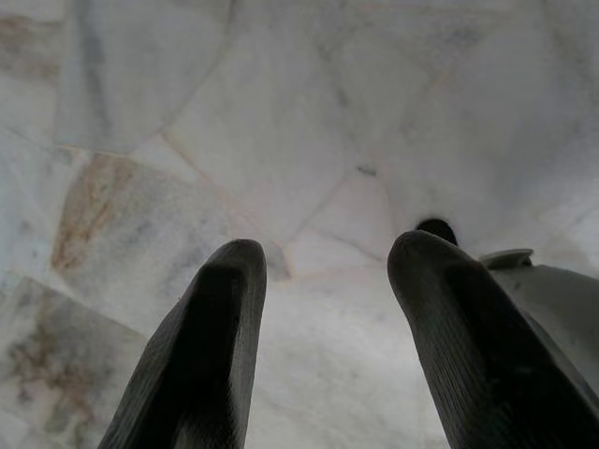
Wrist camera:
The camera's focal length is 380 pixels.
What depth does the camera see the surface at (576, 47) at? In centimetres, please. 59.6
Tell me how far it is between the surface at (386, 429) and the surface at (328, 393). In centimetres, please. 12.2
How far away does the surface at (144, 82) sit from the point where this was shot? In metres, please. 0.748
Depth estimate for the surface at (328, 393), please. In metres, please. 0.715
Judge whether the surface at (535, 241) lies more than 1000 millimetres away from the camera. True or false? False
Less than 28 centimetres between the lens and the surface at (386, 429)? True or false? False
